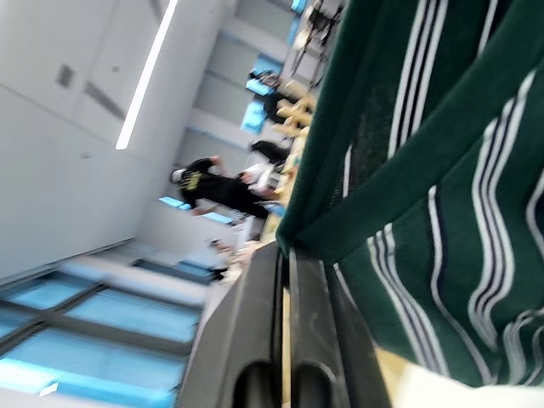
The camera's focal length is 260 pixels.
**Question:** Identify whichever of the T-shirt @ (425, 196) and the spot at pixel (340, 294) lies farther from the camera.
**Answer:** the T-shirt @ (425, 196)

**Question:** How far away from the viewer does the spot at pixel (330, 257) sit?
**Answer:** 100 mm

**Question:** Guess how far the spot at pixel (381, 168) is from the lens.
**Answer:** 94 mm

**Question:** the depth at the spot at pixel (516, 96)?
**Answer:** 86 mm

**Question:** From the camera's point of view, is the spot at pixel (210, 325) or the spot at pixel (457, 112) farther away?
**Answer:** the spot at pixel (457, 112)

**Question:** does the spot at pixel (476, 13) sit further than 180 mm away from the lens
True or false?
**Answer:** false

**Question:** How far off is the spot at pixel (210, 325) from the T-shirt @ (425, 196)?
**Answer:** 89 mm

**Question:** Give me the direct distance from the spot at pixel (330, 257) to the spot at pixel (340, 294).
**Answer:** 33 mm

